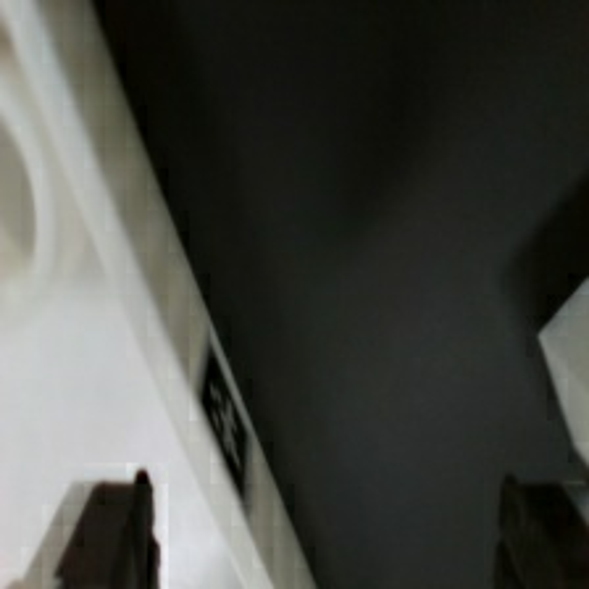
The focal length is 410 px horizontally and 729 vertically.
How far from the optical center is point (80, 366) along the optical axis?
0.122m

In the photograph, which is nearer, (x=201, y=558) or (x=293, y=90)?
(x=293, y=90)

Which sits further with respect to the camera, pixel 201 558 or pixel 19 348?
pixel 201 558

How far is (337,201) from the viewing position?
124mm

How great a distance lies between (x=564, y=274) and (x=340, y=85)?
81mm

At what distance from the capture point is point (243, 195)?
121 millimetres

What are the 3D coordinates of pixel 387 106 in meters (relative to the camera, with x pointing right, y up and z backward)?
(0.026, 0.030, -0.120)

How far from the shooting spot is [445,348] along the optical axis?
13.6cm

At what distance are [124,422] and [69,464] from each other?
2.0 cm

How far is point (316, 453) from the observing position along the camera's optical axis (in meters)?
0.138

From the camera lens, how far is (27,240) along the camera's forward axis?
0.375ft

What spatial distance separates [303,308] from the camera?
0.424 ft

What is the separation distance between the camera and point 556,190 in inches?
5.08

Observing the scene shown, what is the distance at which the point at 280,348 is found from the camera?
13.1cm

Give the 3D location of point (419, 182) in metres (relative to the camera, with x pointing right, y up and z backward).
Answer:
(0.036, 0.018, -0.125)

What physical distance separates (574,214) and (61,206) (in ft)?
0.499

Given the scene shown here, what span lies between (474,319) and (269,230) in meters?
0.068

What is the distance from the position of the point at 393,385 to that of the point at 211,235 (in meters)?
0.064

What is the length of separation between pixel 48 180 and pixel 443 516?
13.8 centimetres

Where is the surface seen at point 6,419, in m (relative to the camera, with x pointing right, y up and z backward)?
(-0.088, -0.022, -0.125)

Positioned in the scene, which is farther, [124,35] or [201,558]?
[201,558]
